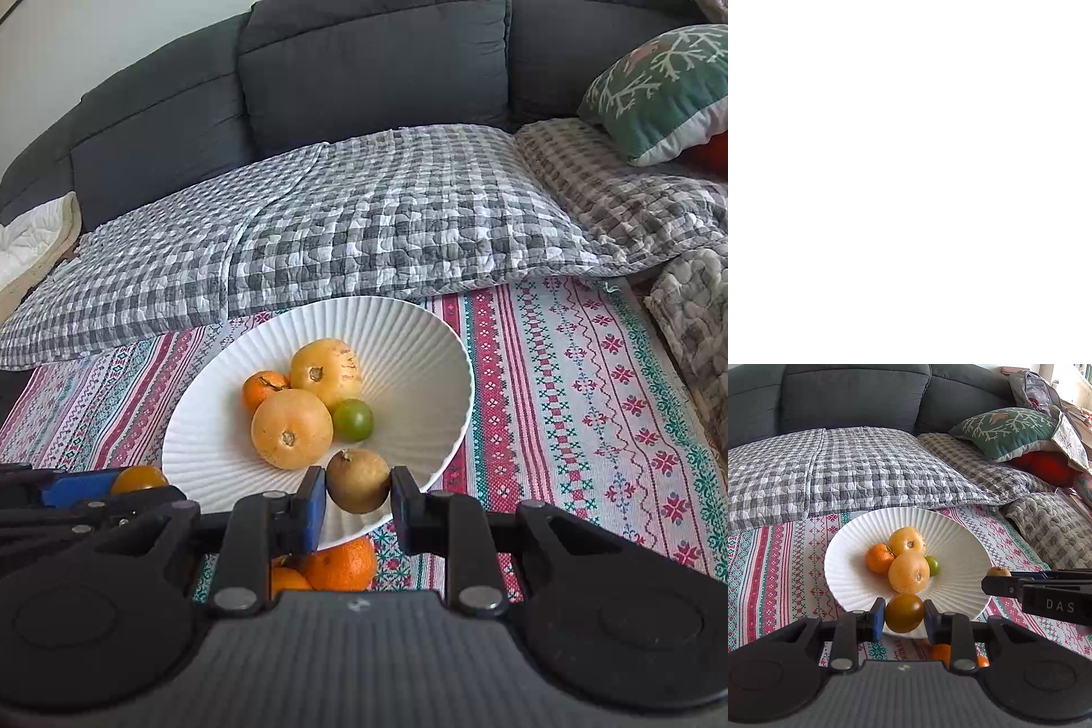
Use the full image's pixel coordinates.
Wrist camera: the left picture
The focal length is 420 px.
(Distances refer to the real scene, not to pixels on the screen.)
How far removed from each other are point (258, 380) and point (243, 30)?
96.3cm

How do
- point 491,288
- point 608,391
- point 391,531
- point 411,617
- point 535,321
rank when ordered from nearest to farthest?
1. point 411,617
2. point 391,531
3. point 608,391
4. point 535,321
5. point 491,288

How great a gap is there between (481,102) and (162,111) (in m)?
0.756

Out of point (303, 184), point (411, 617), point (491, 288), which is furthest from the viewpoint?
point (303, 184)

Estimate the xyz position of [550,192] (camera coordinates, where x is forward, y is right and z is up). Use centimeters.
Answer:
(47.6, 24.5, 22.7)

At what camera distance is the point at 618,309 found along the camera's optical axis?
0.985ft

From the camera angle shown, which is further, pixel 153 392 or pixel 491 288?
pixel 153 392

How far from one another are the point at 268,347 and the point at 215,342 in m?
0.106

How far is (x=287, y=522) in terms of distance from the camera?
0.093 m

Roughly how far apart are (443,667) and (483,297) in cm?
33.6

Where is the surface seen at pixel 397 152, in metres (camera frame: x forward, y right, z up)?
(0.613, 0.054, 0.343)

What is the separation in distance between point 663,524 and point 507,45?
2.732ft

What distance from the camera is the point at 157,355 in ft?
1.422

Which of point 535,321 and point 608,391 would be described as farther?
point 535,321

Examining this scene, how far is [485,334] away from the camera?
1.057 ft

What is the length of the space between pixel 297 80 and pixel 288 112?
0.253 ft

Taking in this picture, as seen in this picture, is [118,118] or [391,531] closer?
[391,531]

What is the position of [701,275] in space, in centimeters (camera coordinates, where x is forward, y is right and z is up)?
(23.3, 25.6, 7.0)

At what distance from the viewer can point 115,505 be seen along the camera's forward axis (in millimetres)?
127

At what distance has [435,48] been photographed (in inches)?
24.21

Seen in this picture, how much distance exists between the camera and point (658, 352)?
0.835 ft

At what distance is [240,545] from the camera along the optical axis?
0.071 m

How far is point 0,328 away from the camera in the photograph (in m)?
0.662
